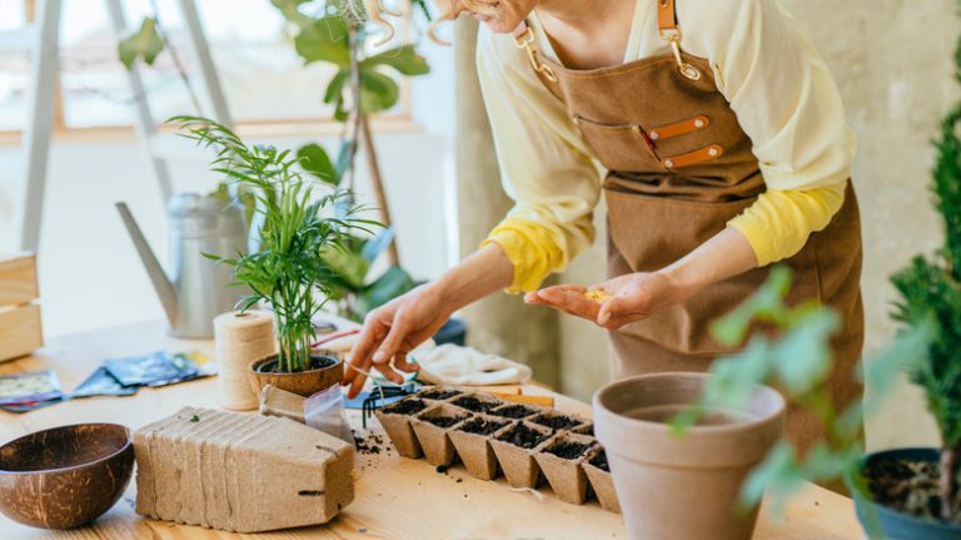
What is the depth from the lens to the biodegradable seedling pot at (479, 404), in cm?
143.6
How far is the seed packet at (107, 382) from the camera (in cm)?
178.8
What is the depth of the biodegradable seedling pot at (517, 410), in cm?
139.1
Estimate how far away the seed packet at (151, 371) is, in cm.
186.2
